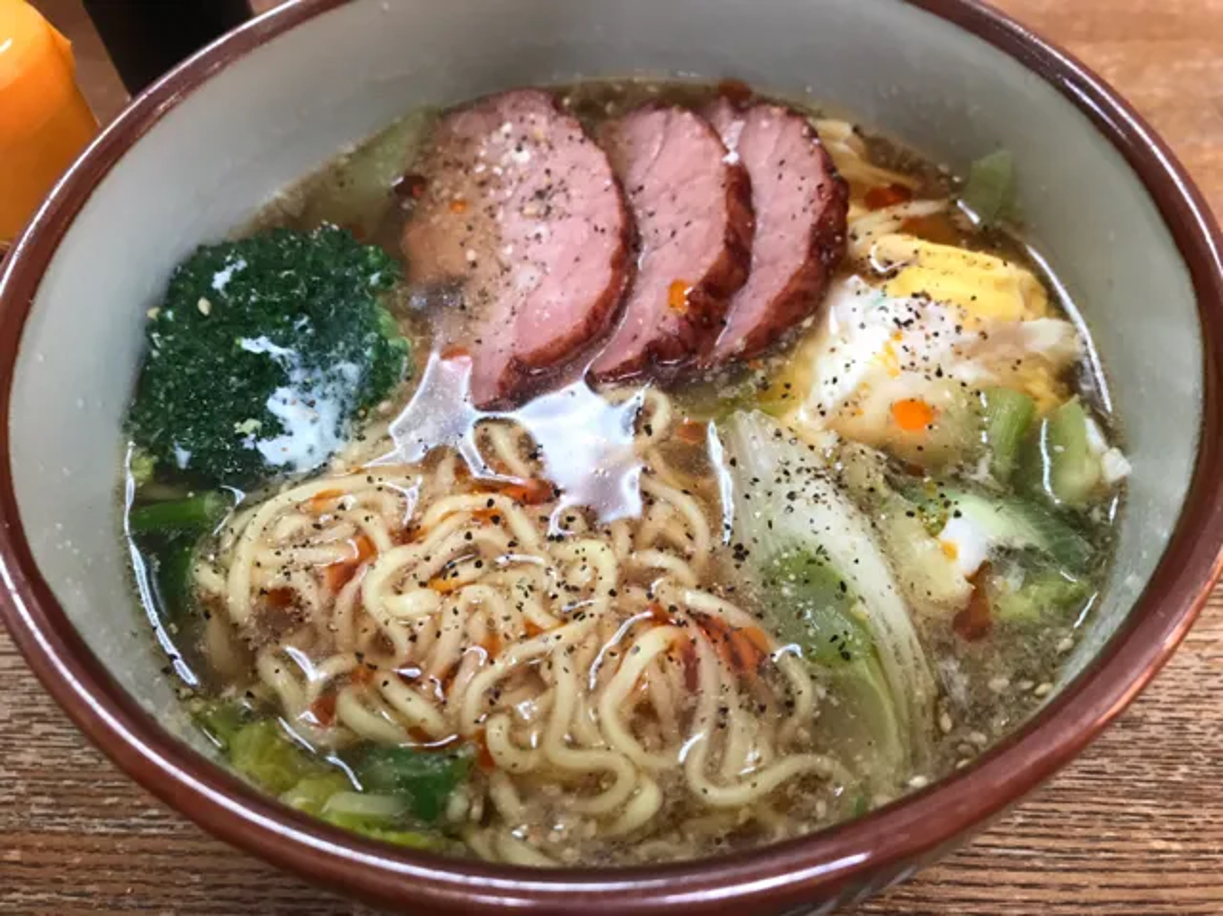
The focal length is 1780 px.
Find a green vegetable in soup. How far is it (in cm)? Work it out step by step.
Position in the image: (832, 599)
Opposite edges: (744, 412), (908, 771)
Size in the image = sqrt((908 - 744)^2 + (771 - 412)^2) = 395 px
Real size: about 6.1 cm
Distance from the camera = focal length * real size / size in the image = 1780 * 6.1 / 395 = 27.5 cm
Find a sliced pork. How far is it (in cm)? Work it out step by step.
Position in the image: (518, 239)
Opposite edges: (503, 94), (534, 389)
Size in the image = sqrt((534 - 503)^2 + (389 - 94)^2) = 297 px
Real size: about 5.3 cm
Distance from the camera = focal length * real size / size in the image = 1780 * 5.3 / 297 = 31.8 cm
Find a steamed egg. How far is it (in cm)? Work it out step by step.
Position in the image: (933, 350)
Opposite edges: (799, 412), (1048, 312)
Size in the image = sqrt((1048 - 799)^2 + (412 - 312)^2) = 268 px
Real size: about 4.5 cm
Distance from the camera = focal length * real size / size in the image = 1780 * 4.5 / 268 = 29.9 cm
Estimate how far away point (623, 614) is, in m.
0.278
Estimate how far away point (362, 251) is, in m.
0.316
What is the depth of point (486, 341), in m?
0.311
